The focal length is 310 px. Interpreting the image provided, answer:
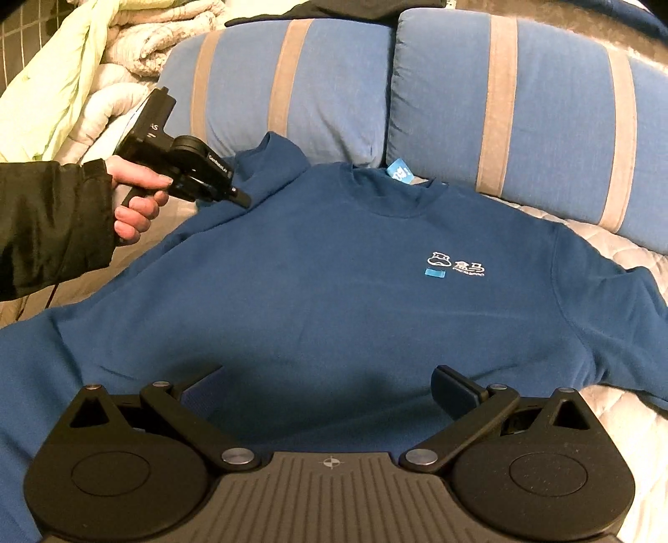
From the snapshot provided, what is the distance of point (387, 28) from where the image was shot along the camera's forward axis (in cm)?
41.8

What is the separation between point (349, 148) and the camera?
49.7 cm

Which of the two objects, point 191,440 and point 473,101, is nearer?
point 191,440

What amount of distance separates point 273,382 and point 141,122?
10.12 inches

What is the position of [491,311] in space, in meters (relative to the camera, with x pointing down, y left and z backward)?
(0.017, -0.126, -0.220)

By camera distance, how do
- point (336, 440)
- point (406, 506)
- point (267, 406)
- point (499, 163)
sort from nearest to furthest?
point (406, 506) < point (336, 440) < point (267, 406) < point (499, 163)

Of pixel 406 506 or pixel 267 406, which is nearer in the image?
pixel 406 506

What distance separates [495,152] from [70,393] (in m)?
0.593

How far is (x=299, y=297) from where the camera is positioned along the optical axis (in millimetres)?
258

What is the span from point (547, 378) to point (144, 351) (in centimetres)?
30.3

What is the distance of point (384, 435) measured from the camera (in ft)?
0.522

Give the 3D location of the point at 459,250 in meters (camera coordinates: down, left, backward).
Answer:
(-0.040, -0.132, -0.298)

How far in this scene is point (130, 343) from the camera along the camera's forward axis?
228 millimetres

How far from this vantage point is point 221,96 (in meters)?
0.515

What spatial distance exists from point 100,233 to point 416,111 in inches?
18.43

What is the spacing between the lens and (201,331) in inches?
9.33

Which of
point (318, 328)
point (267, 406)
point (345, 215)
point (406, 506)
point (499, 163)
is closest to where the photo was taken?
point (406, 506)

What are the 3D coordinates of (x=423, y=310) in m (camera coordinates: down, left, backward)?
(0.016, -0.072, -0.231)

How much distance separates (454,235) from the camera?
32.7 cm

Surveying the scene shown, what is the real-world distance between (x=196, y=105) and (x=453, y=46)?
51.3 centimetres

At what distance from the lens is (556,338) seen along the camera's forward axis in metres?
0.188

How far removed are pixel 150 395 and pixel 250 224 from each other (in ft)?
0.955

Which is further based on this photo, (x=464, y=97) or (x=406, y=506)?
(x=464, y=97)
